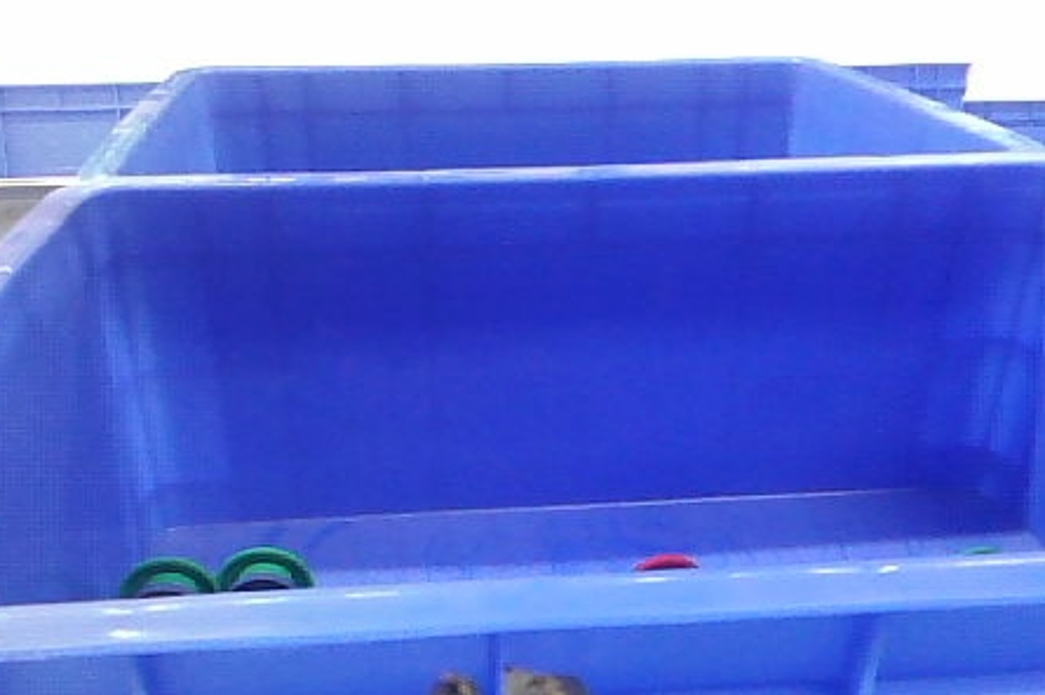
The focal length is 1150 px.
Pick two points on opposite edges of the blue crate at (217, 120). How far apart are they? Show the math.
Physical size ≈ 43.2 cm
Edges: (124, 123), (936, 105)
Apparent size = √((936 - 124)² + (123 - 105)²) = 812 px
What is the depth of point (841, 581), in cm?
21.1
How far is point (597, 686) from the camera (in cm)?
21.5
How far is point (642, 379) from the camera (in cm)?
52.6
